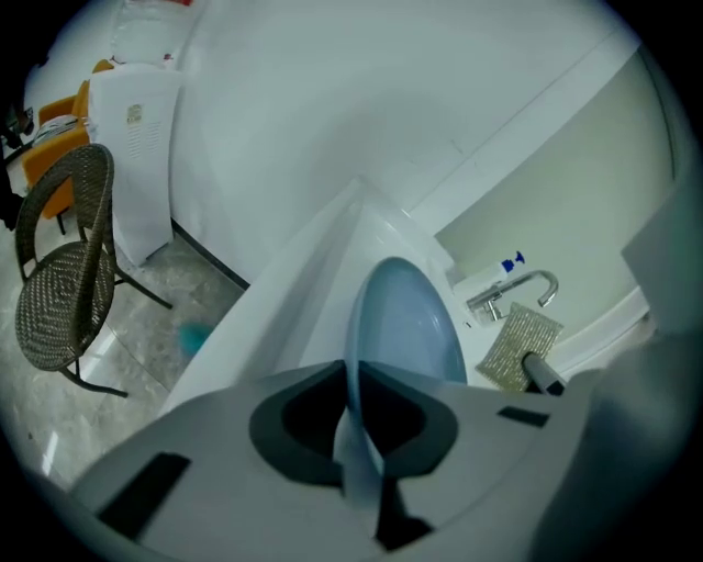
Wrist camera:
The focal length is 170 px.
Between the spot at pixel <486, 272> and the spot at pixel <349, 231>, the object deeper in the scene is the spot at pixel <486, 272>.
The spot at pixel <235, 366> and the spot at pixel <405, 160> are 44.0 cm apart.
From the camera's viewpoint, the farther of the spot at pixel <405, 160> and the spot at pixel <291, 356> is the spot at pixel <405, 160>.
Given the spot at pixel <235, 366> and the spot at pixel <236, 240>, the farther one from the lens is the spot at pixel <236, 240>.
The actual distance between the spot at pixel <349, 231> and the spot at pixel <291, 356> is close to 20.8 cm.
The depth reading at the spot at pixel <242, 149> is 35.9 cm.
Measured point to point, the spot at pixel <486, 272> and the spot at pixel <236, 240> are 85.5 cm apart.
